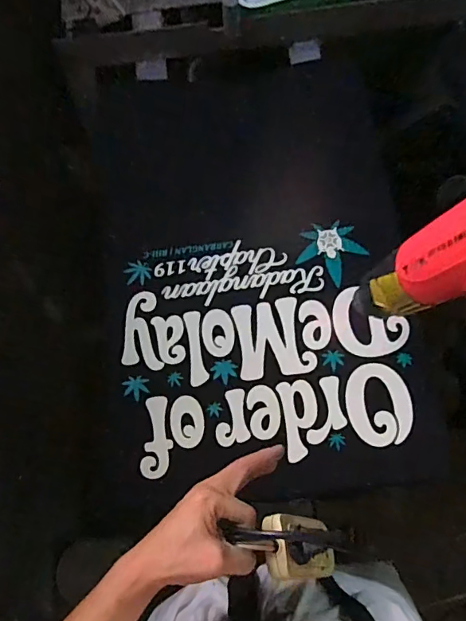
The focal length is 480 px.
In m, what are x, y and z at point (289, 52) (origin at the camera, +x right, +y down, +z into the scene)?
(0.093, -0.399, 0.873)

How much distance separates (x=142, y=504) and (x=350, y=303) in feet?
1.22

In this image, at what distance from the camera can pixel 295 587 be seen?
1.585 feet

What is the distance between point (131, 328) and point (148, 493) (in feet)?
0.71

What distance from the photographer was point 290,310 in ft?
2.11

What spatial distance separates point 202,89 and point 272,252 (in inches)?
14.26

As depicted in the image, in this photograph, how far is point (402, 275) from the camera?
44.9cm

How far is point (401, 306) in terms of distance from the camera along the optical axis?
488 millimetres

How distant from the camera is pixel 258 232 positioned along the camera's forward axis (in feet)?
2.29

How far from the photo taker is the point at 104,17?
89.6 centimetres

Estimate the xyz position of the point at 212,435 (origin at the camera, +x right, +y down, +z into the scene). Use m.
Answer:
(-0.025, 0.163, 0.574)

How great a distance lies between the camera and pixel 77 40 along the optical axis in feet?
2.89

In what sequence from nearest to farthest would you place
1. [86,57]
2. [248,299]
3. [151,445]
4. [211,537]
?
[211,537], [151,445], [248,299], [86,57]

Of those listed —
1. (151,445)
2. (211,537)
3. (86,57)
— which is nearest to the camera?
(211,537)

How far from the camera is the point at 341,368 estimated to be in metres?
0.60

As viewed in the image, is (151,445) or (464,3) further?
(464,3)

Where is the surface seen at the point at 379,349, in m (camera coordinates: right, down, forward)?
(0.188, 0.059, 0.611)

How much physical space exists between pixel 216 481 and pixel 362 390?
0.26 meters

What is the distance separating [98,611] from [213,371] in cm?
31.9

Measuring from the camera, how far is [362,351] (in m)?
0.61

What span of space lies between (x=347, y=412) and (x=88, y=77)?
71.2cm

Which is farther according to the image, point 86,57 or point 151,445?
point 86,57

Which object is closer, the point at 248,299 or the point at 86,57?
the point at 248,299
